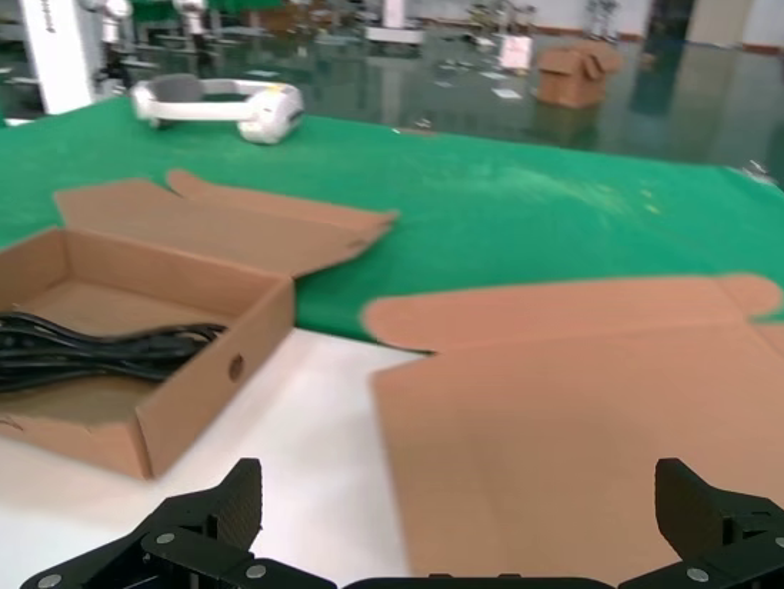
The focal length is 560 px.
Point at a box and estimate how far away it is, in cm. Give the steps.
Pixel: (576, 70)
Edges: (576, 108), (582, 41)
Size in pixels = sqrt((582 - 576)^2 + (108 - 41)^2) = 67 px
Actual size ≈ 39.3 cm
Depth = focal length * actual size / size in pixels = 560 * 39.3 / 67 = 328.5 cm
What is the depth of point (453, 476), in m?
0.344
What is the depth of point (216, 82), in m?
0.942
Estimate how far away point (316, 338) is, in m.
0.461
